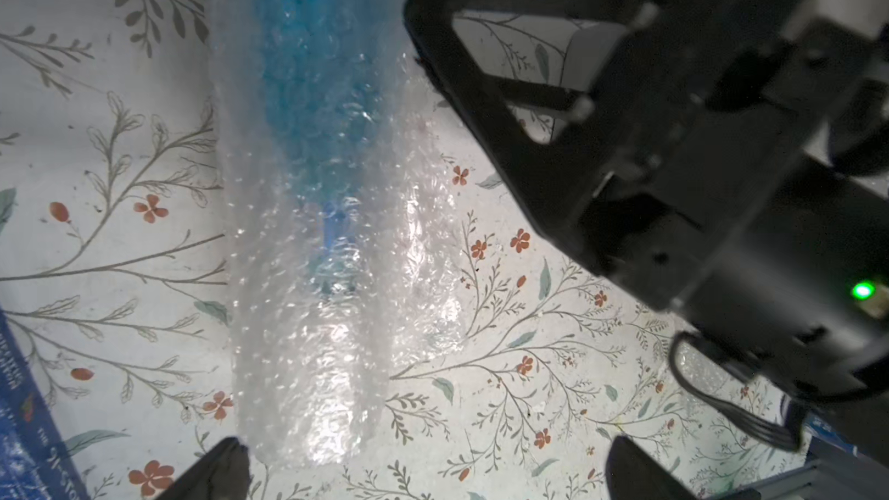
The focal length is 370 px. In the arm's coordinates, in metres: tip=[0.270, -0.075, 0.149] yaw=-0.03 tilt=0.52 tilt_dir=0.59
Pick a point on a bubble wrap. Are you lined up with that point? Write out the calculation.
Bubble wrap: pixel (344, 275)
Where the gripper would land: (354, 344)
Offset right in the image ≈ -0.002 m
Offset up in the image ≈ 0.029 m
Image right, in the arm's axes = (cos(yaw), sin(yaw)) = (cos(-0.03), sin(-0.03)) = (1.000, -0.030)
Image up, in the arm's axes = (-sin(yaw), cos(yaw)) = (0.030, 1.000)
Move = offset right · image right + offset up · image up = -0.002 · (1.000, -0.030) + 0.029 · (0.030, 1.000) = (-0.001, 0.029) m
New position = tip + move = (0.270, -0.075) + (-0.001, 0.029) = (0.269, -0.046) m
Distance to move = √((-0.001)² + 0.029²) = 0.029 m
Lined up (within 0.02 m)? 0.029 ≥ 0.02, so no
